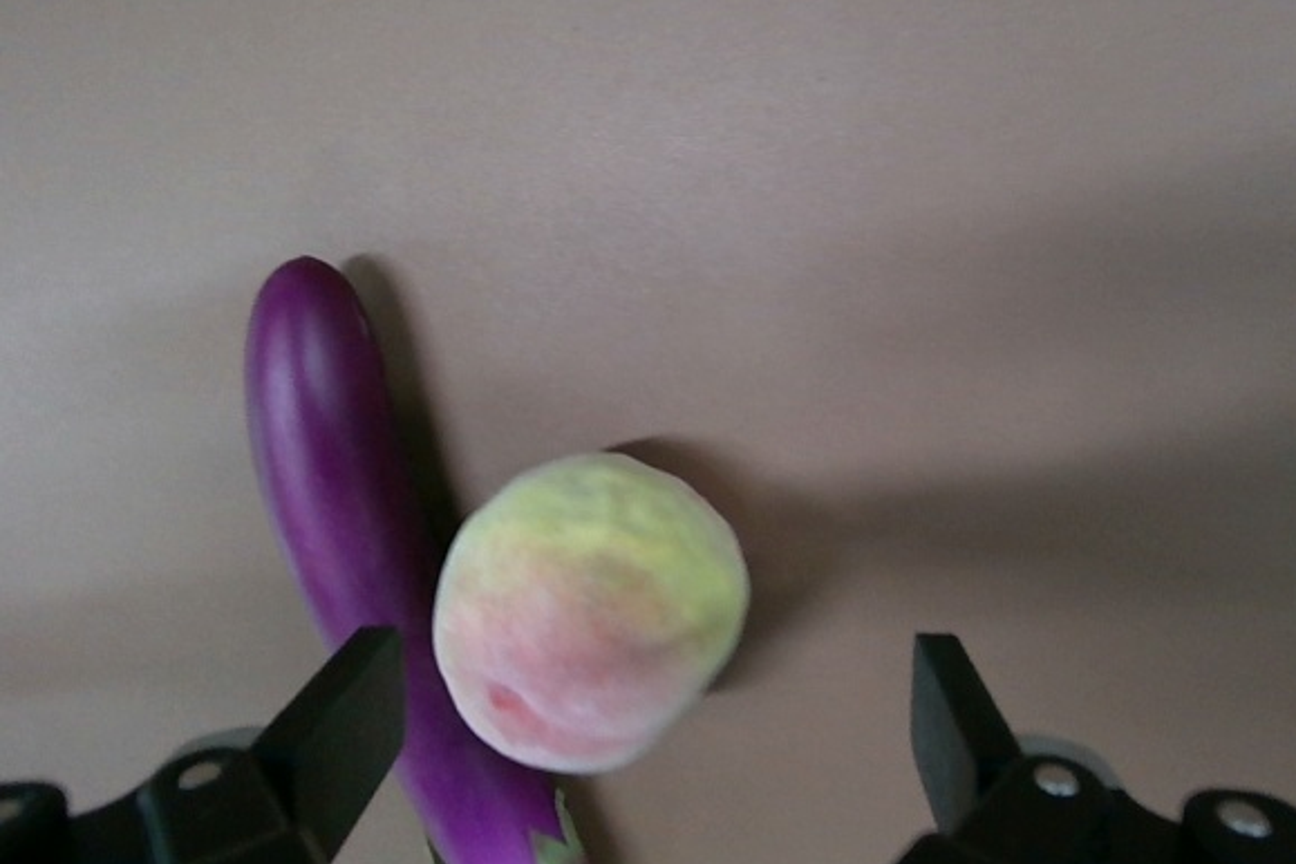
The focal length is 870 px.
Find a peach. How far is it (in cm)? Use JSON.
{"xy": [594, 589], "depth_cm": 19.1}
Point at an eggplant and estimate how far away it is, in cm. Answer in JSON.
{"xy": [341, 495], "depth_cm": 22.8}
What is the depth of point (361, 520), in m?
0.229
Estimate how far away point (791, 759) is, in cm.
25.0
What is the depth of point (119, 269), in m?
0.292
